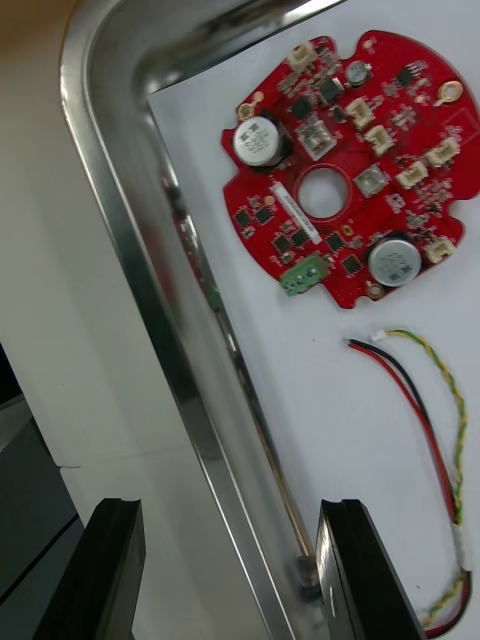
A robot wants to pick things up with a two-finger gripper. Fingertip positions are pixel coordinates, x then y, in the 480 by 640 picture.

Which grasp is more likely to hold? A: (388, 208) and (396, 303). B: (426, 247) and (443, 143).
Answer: A

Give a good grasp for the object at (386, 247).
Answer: [[340, 271], [452, 241]]

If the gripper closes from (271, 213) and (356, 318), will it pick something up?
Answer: Yes

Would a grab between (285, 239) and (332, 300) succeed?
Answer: Yes

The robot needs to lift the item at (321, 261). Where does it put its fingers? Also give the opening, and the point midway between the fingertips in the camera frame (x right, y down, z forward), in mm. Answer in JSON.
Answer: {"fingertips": [[283, 237], [329, 309]], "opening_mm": 33, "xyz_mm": [29, -18, 153]}

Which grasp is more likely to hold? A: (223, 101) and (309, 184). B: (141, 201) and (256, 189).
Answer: A

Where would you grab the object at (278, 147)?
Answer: [[247, 195], [287, 84]]

